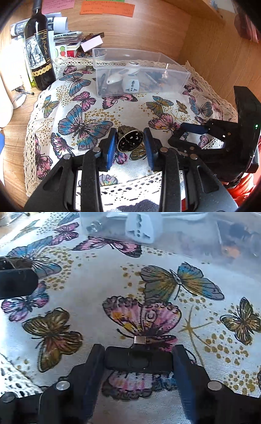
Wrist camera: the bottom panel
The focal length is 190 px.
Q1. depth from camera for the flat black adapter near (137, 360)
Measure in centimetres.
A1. Approx. 11.7cm.

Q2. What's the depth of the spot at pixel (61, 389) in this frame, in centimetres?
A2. Approx. 7.6cm.

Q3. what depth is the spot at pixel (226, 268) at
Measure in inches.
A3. Approx. 6.9in.

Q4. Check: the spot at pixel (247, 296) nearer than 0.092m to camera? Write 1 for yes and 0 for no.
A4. 0

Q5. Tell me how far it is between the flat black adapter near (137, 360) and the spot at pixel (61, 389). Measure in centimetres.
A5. Approx. 5.4cm.

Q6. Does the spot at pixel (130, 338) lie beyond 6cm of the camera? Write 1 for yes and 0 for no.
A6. 1

